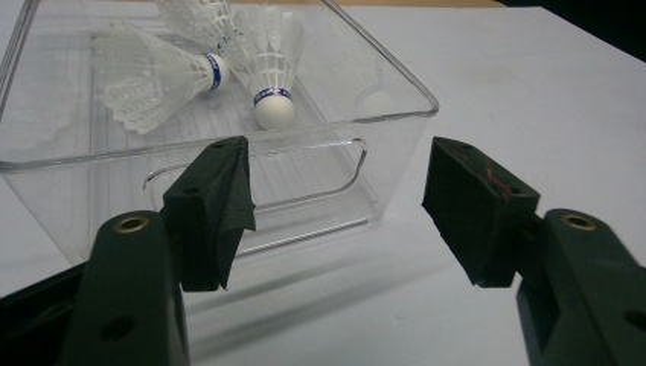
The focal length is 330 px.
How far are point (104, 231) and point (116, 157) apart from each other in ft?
0.105

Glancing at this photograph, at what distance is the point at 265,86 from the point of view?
214 mm

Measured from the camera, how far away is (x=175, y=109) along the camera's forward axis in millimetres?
204

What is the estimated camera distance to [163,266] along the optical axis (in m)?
0.061

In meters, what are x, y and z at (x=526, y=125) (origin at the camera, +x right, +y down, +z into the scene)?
(0.187, -0.053, 0.304)

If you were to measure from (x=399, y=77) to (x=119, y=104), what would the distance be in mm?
170

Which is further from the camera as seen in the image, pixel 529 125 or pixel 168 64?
pixel 529 125

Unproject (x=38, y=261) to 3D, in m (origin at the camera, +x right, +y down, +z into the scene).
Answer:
(-0.126, 0.034, 0.145)

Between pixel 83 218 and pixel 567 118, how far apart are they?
39.8 centimetres

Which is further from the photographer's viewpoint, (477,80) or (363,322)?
(477,80)

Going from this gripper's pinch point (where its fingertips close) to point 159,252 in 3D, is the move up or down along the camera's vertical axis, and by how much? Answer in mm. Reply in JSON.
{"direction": "down", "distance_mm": 18}

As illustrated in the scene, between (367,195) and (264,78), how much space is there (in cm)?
10.9

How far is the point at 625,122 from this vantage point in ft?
1.122

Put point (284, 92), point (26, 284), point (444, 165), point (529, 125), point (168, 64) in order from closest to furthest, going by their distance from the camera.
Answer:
point (444, 165) < point (26, 284) < point (168, 64) < point (284, 92) < point (529, 125)

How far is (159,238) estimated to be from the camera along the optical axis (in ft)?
0.221

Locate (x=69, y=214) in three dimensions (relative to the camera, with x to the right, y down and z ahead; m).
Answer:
(-0.078, 0.009, 0.101)

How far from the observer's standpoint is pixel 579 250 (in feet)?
0.210

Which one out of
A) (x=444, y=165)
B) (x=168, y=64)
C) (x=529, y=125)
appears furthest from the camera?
(x=529, y=125)

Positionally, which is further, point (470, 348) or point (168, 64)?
point (168, 64)

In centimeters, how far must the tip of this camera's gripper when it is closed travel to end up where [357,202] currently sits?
6.1

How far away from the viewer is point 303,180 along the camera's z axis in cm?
20.5

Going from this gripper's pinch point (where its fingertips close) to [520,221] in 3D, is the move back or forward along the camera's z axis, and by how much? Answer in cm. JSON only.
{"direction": "back", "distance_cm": 2.9}

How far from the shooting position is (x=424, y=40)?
1.328ft

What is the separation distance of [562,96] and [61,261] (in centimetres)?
45.7

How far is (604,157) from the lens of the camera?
28.8 cm

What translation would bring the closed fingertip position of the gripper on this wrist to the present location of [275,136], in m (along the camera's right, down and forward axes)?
(-0.021, -0.011, 0.003)
